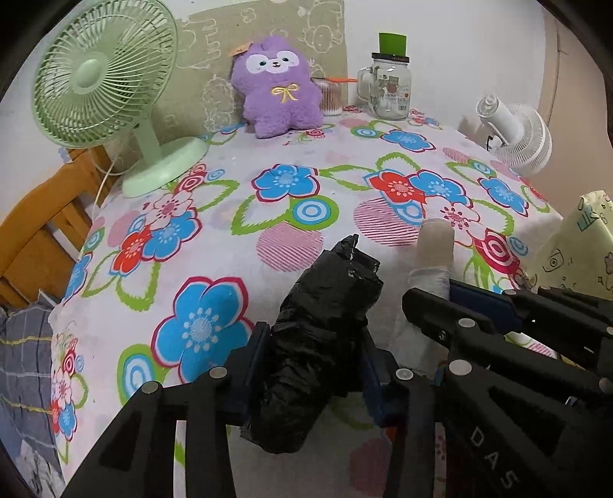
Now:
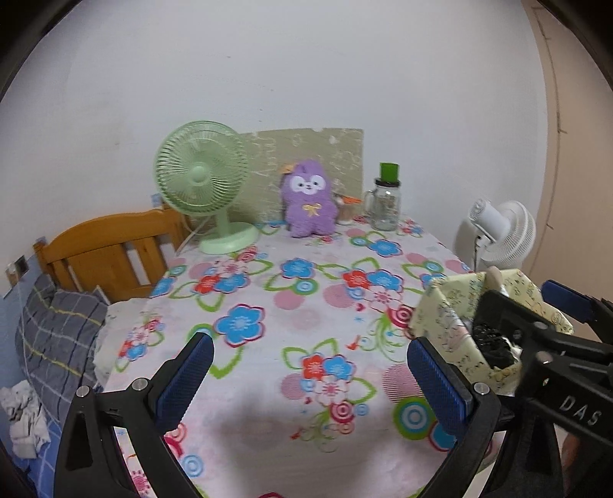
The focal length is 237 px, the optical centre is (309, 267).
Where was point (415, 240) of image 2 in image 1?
[437, 132]
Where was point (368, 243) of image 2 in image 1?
[380, 134]
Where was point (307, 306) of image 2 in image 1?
hidden
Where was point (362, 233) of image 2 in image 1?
[364, 123]
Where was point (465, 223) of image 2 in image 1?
[465, 120]
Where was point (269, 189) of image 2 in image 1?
[214, 84]
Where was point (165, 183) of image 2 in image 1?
[47, 115]
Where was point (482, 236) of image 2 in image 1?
[493, 137]
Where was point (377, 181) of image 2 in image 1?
[378, 55]
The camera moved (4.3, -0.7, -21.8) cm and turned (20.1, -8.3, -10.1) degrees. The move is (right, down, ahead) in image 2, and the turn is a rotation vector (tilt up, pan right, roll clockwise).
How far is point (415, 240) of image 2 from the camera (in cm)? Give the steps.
Same point in image 1: (437, 132)
Lens distortion: too large to triangulate
Depth by eye ≈ 58.1 cm
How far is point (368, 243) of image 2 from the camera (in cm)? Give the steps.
Same point in image 1: (380, 134)
Lens distortion: too large to triangulate
Depth by eye ≈ 57.0 cm
